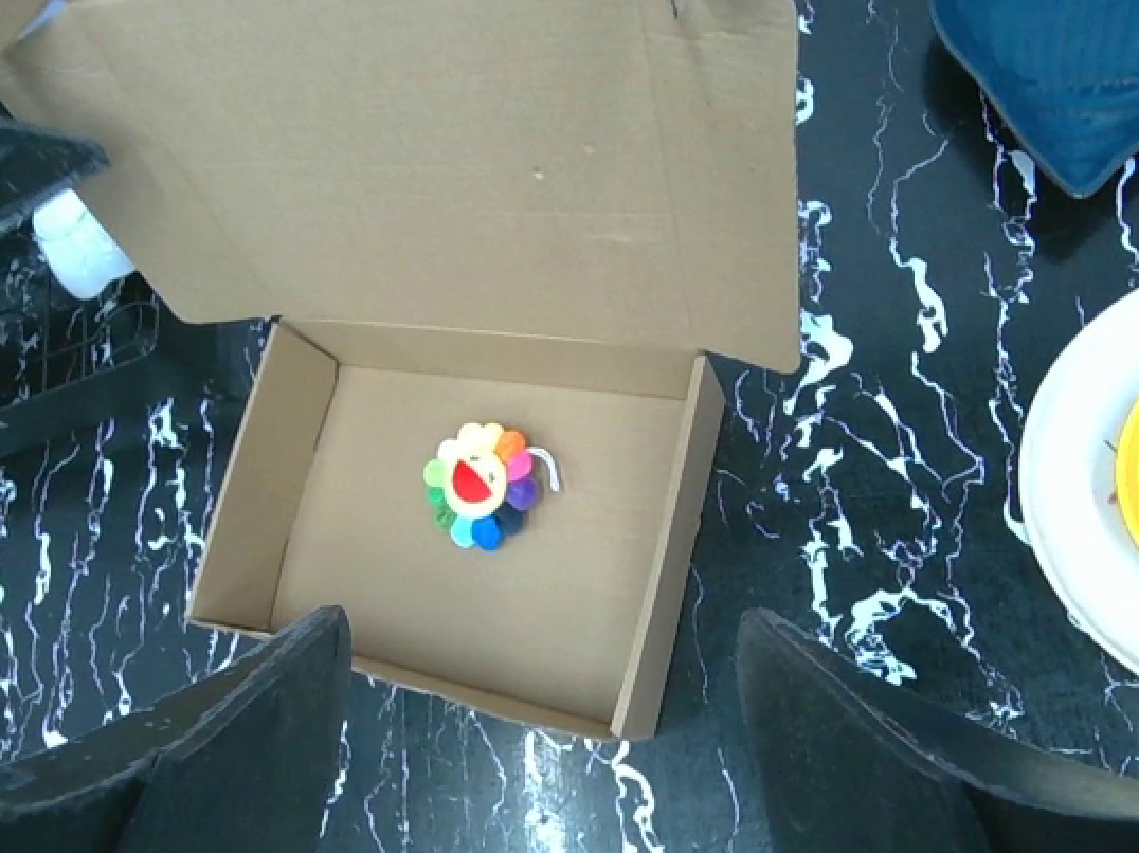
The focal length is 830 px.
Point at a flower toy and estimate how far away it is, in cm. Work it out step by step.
Location: (483, 487)
Edge pixels: (441, 528), (524, 441)
Span in the image = sqrt((524 - 441)^2 + (528 - 441)^2) = 120 px
Physical span ≈ 7.0 cm
Depth = focal length * physical span / span in the image = 830 * 7.0 / 120 = 48.4 cm
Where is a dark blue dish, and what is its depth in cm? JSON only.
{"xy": [1089, 79], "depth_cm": 40.3}
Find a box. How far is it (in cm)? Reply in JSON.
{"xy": [502, 210], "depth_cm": 35.6}
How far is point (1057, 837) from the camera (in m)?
0.06
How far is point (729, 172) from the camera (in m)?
0.29
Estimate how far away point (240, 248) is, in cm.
43.4
